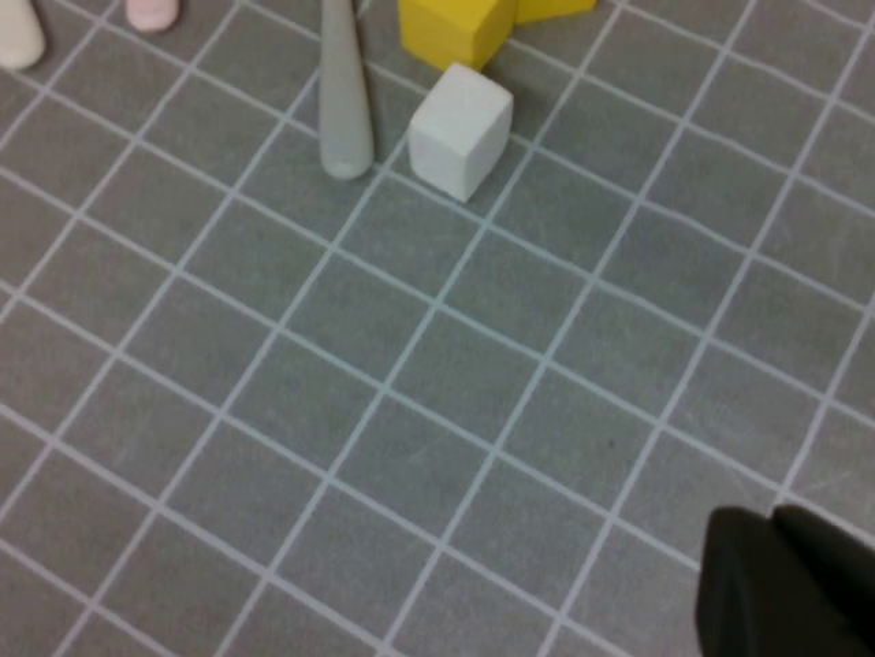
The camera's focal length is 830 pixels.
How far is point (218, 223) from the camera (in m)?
0.334
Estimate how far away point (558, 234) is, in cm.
32.9
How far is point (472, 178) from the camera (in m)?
0.322
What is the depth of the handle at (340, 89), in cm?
34.3
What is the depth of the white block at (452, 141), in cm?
31.9
